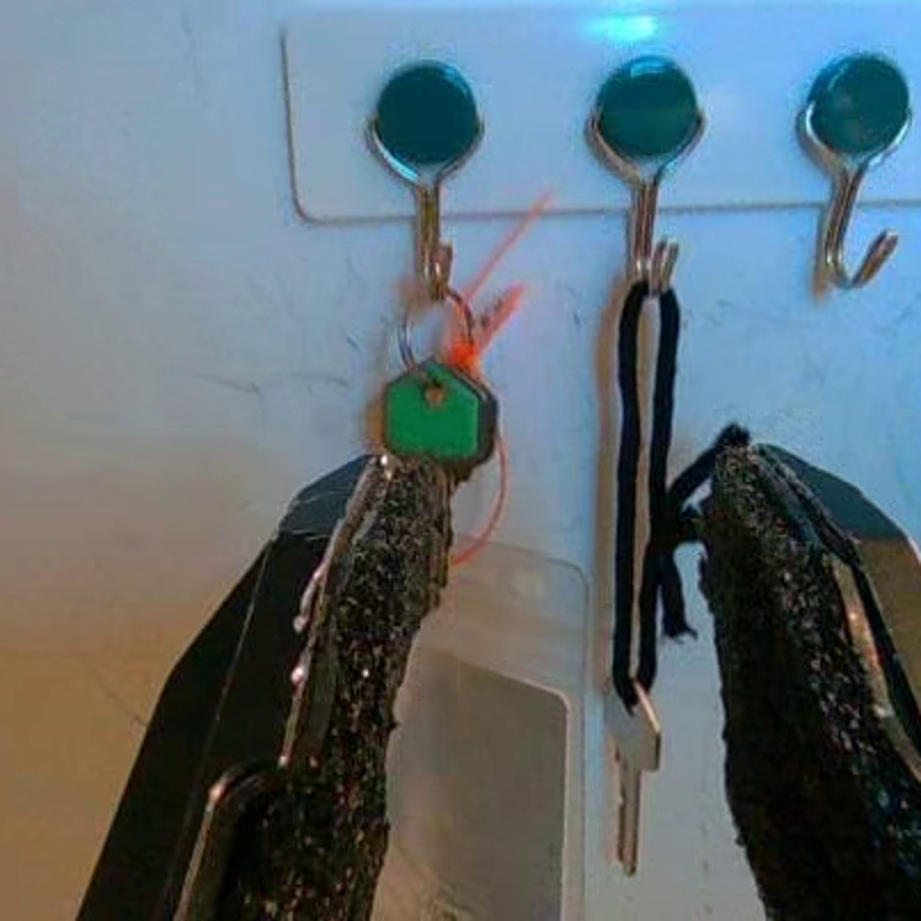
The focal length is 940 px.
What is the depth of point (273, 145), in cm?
13.5
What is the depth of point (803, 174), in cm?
14.2
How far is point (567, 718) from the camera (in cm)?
15.9
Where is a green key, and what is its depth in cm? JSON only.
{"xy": [439, 417], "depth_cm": 14.3}
